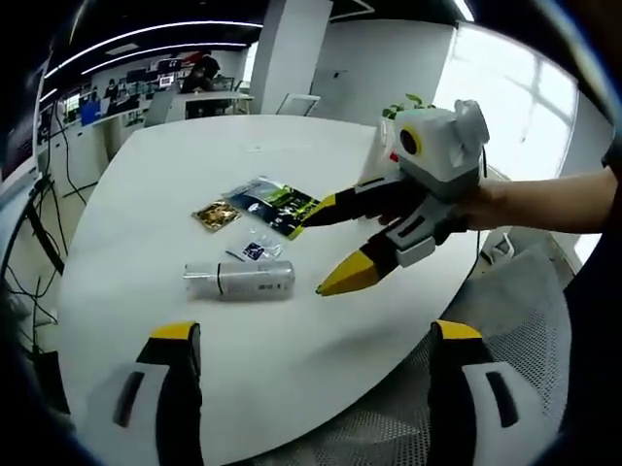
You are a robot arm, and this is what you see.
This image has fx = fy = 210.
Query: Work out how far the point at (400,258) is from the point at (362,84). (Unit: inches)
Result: 130.6
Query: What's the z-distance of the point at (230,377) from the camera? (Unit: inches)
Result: 5.7
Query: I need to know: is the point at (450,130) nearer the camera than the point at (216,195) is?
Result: Yes
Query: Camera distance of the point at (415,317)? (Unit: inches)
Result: 9.2
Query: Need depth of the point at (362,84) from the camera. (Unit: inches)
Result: 97.6
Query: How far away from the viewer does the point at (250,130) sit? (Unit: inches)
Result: 27.5
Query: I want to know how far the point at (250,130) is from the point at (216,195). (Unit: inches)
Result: 19.2
